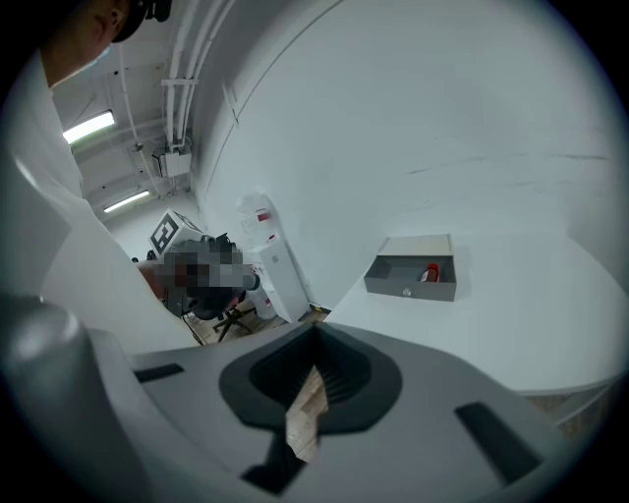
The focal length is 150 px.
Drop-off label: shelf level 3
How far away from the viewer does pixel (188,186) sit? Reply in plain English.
Looks like 317.7 centimetres.

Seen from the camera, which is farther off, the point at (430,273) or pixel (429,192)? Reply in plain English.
Pixel (429,192) lies farther out.

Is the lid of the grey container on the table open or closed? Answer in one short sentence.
The lid is open.

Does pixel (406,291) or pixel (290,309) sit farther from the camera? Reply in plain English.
It's pixel (290,309).

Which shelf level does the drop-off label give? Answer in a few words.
Shelf level 3

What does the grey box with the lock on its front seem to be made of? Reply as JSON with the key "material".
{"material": "metal"}

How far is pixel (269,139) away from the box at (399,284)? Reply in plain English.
Somewhere around 114.4 centimetres.

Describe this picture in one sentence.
A fisheye view from a grey gripper device shows a grey box on a white table beside a white wall, with people, an office chair and ceiling lights on the left.

